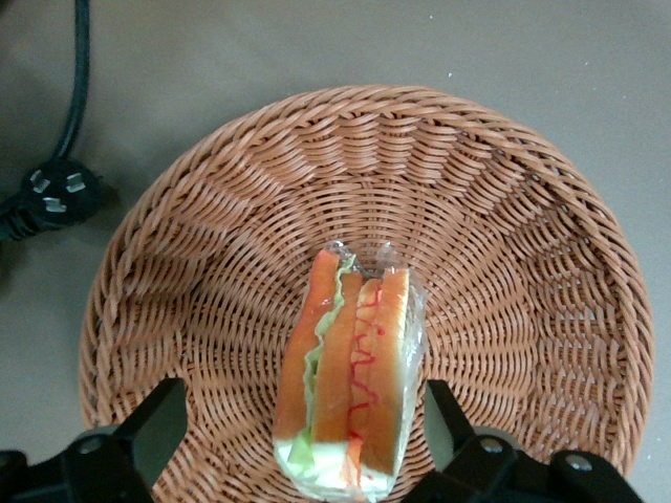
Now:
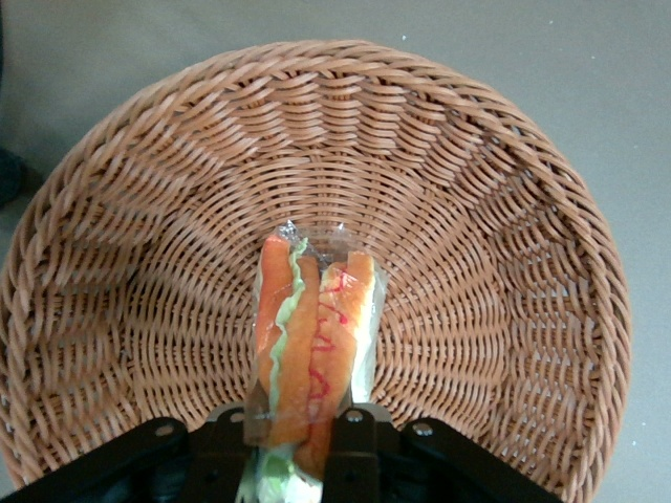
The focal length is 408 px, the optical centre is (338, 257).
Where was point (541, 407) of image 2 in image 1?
[565, 420]
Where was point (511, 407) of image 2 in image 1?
[536, 418]
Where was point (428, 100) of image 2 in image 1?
[477, 140]
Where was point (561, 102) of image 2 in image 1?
[592, 137]
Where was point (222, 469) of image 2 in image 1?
on the gripper
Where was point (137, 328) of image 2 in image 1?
[198, 334]
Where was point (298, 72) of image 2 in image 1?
[362, 113]
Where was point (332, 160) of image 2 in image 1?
[382, 187]
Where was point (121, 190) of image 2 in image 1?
[196, 211]
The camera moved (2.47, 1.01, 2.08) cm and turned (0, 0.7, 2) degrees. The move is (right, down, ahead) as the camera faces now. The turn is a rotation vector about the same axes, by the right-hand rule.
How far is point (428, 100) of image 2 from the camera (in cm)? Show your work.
In image 1: (477, 140)
Lens distortion: small
With the camera's turn undone = (477, 140) rotated by (0, -0.7, -2) degrees = (467, 136)
Shift in x = 467 - 428 = 39 px
Pixels from centre = 467 - 338 = 129 px
Depth = (focal length * move right - pixels from centre * move ahead) / shift = (408 * 2.47 - 129 * 2.08) / 39 = (1007.76 - 268.32) / 39 = 739.44 / 39 = 19.0 cm
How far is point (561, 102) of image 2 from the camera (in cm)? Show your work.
In image 1: (592, 137)
Lens distortion: small
With the camera's turn undone = (592, 137) rotated by (0, -0.7, -2) degrees = (581, 129)
Shift in y = 129 - 102 = 27 px
Pixels from centre = 129 - 257 = -128 px
Depth = (focal length * move down - pixels from centre * move ahead) / shift = (408 * 1.01 - (-128) * 2.08) / 27 = (412.08 - (-266.24)) / 27 = 678.32 / 27 = 25.1 cm
